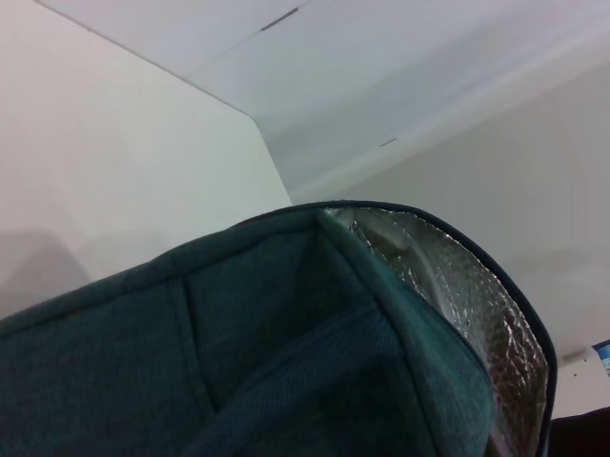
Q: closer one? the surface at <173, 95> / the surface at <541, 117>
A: The surface at <173, 95>.
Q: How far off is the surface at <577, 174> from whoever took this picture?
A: Approx. 5 feet.
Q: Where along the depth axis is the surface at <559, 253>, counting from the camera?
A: Approx. 5 feet.
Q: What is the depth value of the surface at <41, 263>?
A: Approx. 1 foot.
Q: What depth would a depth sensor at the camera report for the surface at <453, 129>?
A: Approx. 5 feet.
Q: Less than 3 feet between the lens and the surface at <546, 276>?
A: No.
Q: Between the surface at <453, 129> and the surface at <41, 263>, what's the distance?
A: Approx. 4 feet.
